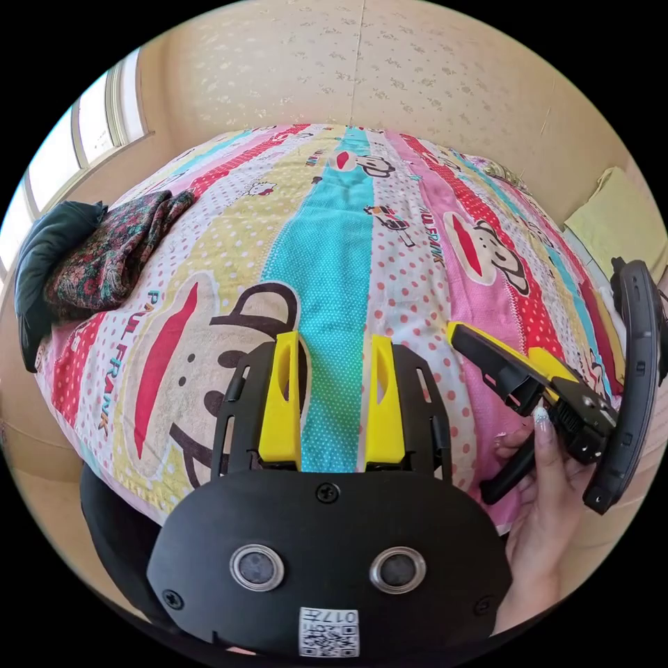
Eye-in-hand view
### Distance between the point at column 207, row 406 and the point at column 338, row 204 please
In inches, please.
12.1

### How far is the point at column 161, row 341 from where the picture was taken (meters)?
0.136

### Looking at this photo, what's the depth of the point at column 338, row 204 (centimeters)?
25.9

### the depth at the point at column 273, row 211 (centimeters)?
23.2

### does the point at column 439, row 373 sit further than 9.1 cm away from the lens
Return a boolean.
True

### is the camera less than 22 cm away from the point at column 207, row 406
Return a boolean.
True

